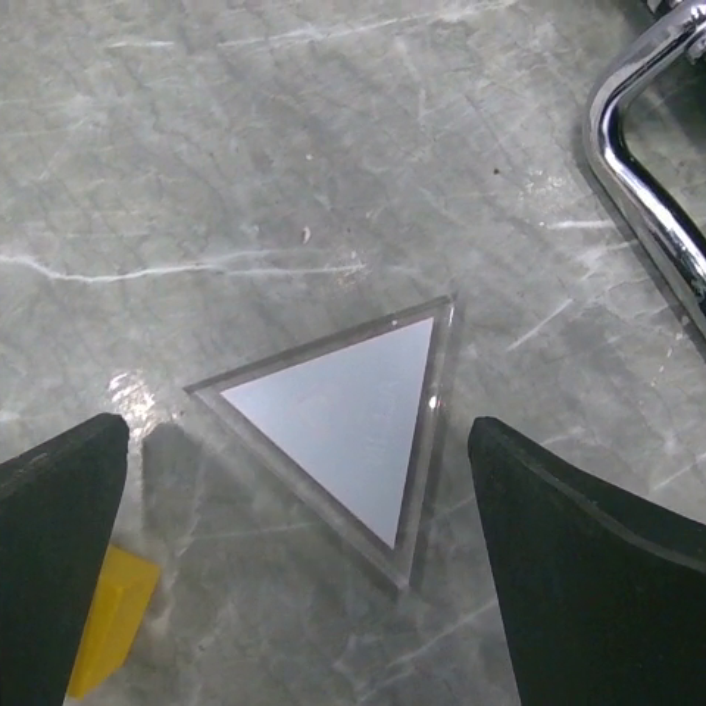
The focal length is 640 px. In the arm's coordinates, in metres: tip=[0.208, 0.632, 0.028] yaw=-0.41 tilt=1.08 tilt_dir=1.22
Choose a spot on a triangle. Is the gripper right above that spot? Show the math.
Triangle: pixel (346, 433)
Where the gripper would land: (301, 433)
Gap right in the picture ≈ 0.012 m
Gap up in the picture ≈ 0.000 m
Picture right, in the arm's axes = (cos(yaw), sin(yaw)) = (cos(-0.41), sin(-0.41)) = (0.917, -0.399)
Picture up, in the arm's axes = (-sin(yaw), cos(yaw)) = (0.399, 0.917)
Move = gap right × picture right + gap up × picture up = 0.012 × (0.917, -0.399) + 0.000 × (0.399, 0.917) = (0.011, -0.005) m
Goal = tip + move = (0.208, 0.632) + (0.011, -0.005) = (0.219, 0.627) m
Distance to move = √(0.011² + (-0.005)²) = 0.012 m
Lined up (within 0.02 m)? 0.012 < 0.02, so yes
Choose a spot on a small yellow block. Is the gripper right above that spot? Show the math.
Small yellow block: pixel (111, 618)
Where the gripper would land: (301, 433)
Gap right in the picture ≈ -0.036 m
Gap up in the picture ≈ -0.040 m
Picture right, in the arm's axes = (cos(yaw), sin(yaw)) = (cos(-0.41), sin(-0.41)) = (0.917, -0.399)
Picture up, in the arm's axes = (-sin(yaw), cos(yaw)) = (0.399, 0.917)
Move = gap right × picture right + gap up × picture up = -0.036 × (0.917, -0.399) + (-0.040) × (0.399, 0.917) = (-0.049, -0.022) m
Goal = tip + move = (0.208, 0.632) + (-0.049, -0.022) = (0.159, 0.610) m
Distance to move = √((-0.049)² + (-0.022)²) = 0.054 m
Lined up (within 0.02 m)? 0.054 ≥ 0.02, so no
